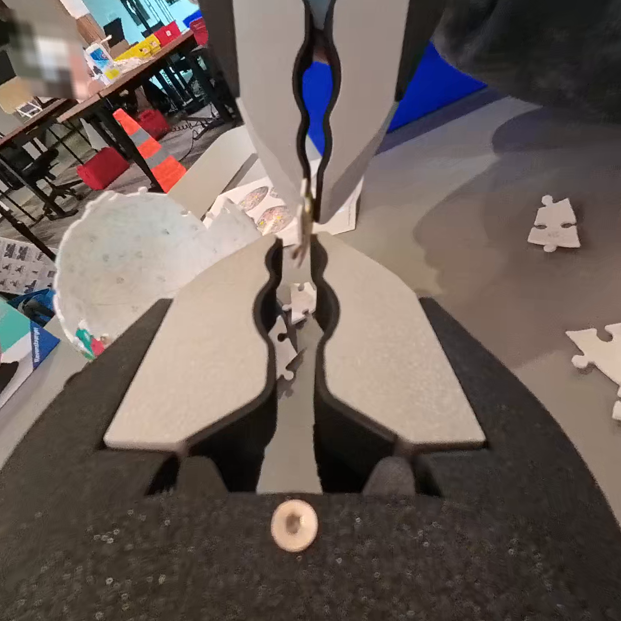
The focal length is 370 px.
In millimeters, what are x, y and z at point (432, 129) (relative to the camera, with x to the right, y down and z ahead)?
(116, -176, 344)

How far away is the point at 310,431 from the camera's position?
0.210 meters

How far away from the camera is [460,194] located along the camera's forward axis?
270 mm

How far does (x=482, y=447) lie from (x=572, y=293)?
0.530 ft

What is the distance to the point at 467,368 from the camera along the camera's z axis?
7.9 centimetres

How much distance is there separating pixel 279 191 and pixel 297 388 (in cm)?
12.3

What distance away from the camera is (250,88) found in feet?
0.429

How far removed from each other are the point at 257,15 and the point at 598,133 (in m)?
0.247

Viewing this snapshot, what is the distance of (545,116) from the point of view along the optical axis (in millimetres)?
281

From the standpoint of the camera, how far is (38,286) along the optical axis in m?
1.956

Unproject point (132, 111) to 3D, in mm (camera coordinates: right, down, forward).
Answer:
(-2286, -2550, 4431)

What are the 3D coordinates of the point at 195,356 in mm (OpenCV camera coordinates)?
(-24, 9, 80)

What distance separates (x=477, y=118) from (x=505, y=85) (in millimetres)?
93

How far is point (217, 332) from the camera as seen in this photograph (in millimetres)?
85

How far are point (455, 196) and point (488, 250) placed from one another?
0.066m

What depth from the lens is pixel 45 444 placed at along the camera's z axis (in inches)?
2.53

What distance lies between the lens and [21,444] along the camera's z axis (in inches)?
2.54

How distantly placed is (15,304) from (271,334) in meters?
2.195
